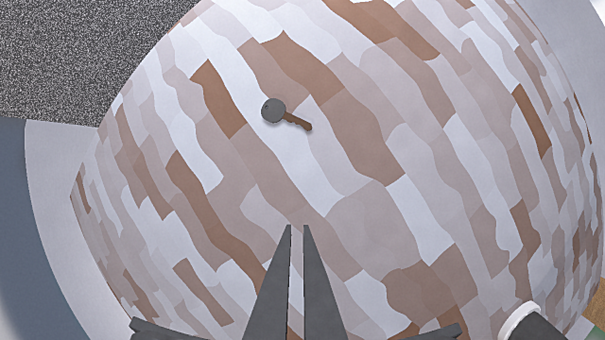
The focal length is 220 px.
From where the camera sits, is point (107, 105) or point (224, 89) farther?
point (107, 105)

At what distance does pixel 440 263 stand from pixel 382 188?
0.378ft

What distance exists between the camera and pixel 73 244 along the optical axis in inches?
49.19

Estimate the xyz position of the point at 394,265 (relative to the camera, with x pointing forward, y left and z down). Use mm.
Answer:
(202, -98, 102)

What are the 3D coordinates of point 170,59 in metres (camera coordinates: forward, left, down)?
(0.239, 0.184, -0.154)

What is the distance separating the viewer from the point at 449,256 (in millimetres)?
191

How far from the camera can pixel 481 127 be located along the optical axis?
0.597ft

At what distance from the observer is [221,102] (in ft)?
0.742

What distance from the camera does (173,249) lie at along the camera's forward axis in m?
0.244

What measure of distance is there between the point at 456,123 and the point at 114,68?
2.504ft

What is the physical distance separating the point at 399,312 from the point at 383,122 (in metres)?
0.218

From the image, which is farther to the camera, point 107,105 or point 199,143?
point 107,105

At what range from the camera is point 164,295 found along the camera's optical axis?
25.3 centimetres

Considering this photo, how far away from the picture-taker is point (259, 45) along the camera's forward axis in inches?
8.58

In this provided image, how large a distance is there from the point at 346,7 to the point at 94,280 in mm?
2610

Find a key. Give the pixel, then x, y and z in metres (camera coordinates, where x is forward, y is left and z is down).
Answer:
(281, 113), at (0.213, 0.021, -0.056)

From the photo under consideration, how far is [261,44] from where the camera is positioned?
21.8cm
